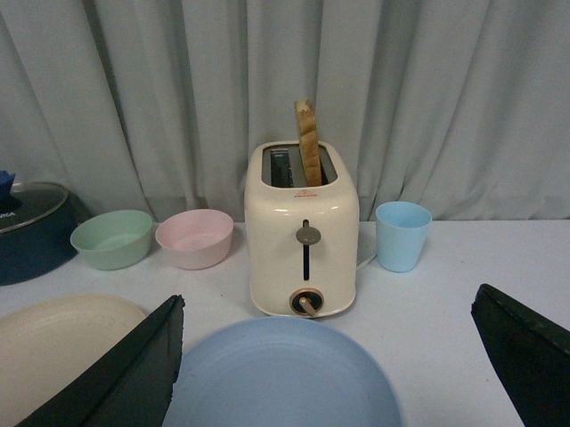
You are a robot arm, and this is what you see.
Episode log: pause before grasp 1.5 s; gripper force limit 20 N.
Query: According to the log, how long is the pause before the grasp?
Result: 1.5 s
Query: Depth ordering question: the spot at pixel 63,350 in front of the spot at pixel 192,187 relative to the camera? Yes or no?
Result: Yes
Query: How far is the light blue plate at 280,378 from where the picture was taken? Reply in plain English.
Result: 35.9 cm.
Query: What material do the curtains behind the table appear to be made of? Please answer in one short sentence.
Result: The curtains appear to be made of fabric.
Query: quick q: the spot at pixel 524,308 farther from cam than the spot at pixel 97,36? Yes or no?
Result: No
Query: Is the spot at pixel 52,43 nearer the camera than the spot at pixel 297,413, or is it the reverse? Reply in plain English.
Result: The closer one is the spot at pixel 297,413.
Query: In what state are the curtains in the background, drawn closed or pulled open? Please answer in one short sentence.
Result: The curtains are drawn closed.
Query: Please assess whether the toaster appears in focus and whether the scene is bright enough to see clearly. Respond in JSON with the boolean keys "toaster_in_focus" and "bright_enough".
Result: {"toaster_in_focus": true, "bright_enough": true}
